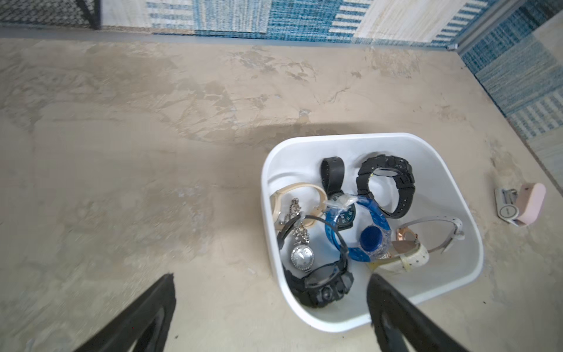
Is the chunky black watch @ (382, 165) the wrong answer to 'which is more to the right in this image, the chunky black watch @ (382, 165) or the cream-strapped watch @ (276, 197)?'
no
With pixel x increasing to the right, is the chunky black watch @ (382, 165)'s x-coordinate minus the image centre's x positive or negative?
positive
